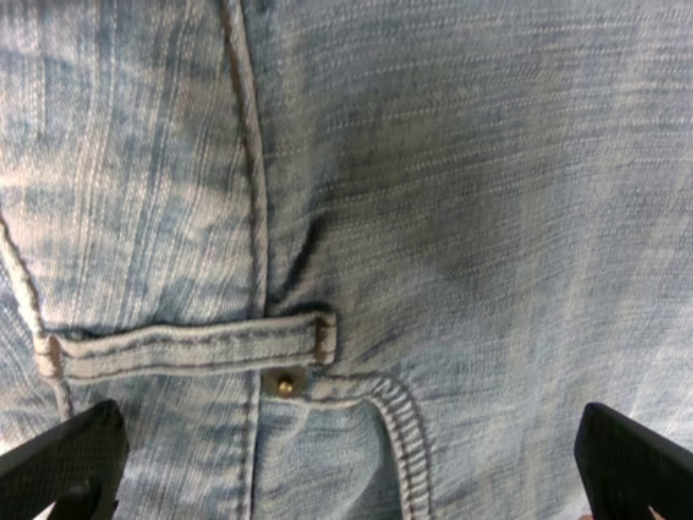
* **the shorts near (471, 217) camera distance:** 11 cm
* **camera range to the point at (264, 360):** 11 cm
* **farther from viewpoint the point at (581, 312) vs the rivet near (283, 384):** the point at (581, 312)
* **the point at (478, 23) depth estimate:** 8 cm
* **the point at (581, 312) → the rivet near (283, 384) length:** 9 cm
